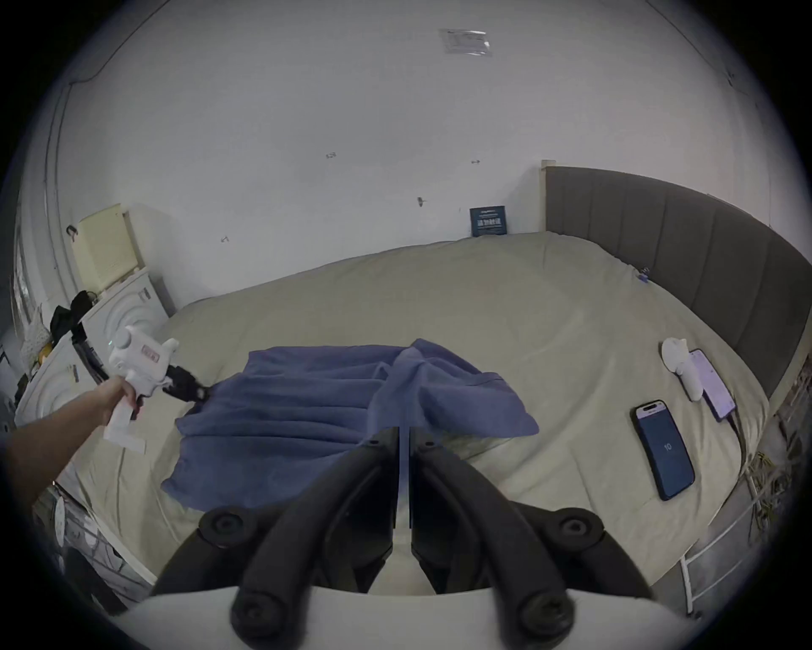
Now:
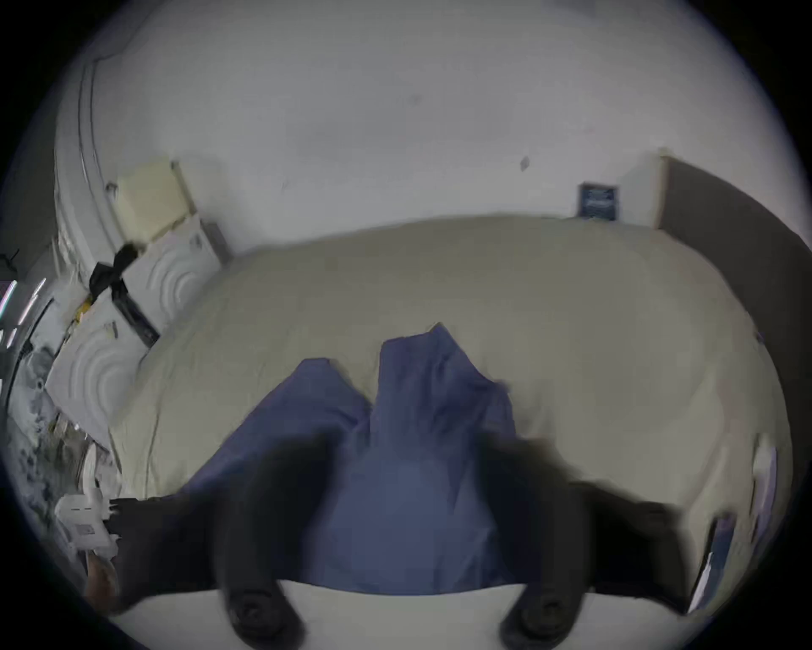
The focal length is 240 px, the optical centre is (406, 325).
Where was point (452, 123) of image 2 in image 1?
[358, 178]
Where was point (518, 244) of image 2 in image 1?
[411, 265]
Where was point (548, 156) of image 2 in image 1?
[437, 193]
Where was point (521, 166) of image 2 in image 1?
[418, 203]
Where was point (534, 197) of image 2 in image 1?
[430, 229]
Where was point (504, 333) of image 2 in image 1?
[392, 318]
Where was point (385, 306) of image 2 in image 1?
[309, 319]
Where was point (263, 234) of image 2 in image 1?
[206, 286]
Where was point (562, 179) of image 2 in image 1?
[452, 209]
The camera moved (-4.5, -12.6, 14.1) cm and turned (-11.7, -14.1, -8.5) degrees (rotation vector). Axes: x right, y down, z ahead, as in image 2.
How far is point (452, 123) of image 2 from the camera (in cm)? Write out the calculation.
In image 1: (358, 178)
Lens distortion: too large to triangulate
Depth by eye ~ 60.7 cm
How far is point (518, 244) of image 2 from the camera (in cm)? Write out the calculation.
In image 1: (411, 265)
Lens distortion: too large to triangulate
Depth by eye ~ 55.6 cm
